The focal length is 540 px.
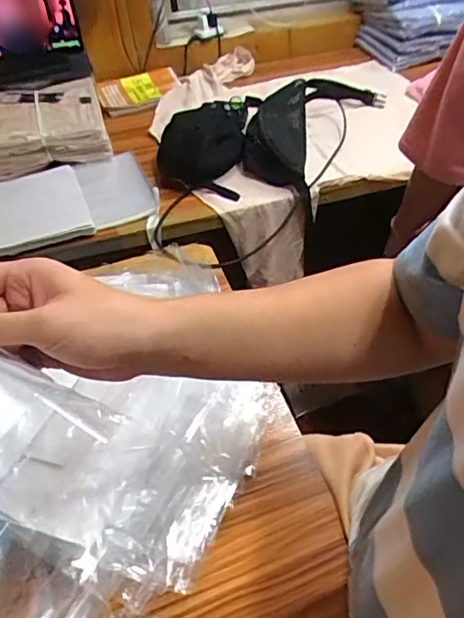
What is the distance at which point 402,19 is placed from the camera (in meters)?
1.238

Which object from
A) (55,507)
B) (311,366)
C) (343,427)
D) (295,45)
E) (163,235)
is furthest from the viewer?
(295,45)

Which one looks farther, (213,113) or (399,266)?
(213,113)

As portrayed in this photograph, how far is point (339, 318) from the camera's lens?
40.8cm

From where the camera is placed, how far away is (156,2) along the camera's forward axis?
127.6cm

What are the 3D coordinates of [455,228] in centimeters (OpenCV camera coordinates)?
(14.3, -5.1, 33.4)

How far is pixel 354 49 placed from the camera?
1.453 metres

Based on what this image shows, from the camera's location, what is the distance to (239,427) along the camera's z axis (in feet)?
1.949

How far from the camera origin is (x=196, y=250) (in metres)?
0.888

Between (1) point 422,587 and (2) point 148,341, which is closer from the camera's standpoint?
(1) point 422,587

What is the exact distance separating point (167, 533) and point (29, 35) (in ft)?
3.753

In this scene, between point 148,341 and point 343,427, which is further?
point 343,427

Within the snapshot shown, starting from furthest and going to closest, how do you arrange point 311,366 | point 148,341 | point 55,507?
point 55,507, point 311,366, point 148,341

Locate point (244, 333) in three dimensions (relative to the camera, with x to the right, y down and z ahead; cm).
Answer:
(1.0, 1.8, 39.8)

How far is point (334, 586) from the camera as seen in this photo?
50.8 centimetres

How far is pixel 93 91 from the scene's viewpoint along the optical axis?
117.5 cm

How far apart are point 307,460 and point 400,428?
14.0cm

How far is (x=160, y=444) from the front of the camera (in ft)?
1.884

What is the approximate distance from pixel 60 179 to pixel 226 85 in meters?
0.528

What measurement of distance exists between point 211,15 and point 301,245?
714 millimetres

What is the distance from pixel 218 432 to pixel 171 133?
63.2 centimetres

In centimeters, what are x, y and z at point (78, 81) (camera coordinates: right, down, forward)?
(-31.8, -47.3, 113.7)

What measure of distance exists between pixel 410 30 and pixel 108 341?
1.216m
